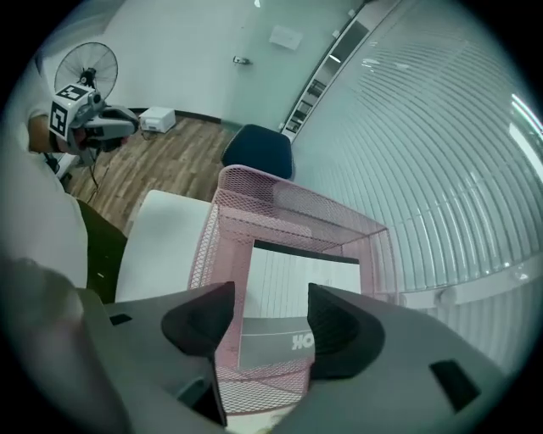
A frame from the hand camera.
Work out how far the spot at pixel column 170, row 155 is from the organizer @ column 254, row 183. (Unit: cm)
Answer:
Around 211.5 centimeters
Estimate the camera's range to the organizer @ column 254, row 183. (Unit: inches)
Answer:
Around 5.7 inches
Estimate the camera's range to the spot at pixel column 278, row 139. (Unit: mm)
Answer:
Around 688 millimeters
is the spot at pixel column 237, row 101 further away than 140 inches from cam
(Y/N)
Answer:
N
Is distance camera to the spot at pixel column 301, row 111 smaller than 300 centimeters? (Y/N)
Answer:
Y
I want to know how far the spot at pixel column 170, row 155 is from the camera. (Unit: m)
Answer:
Around 1.459 meters
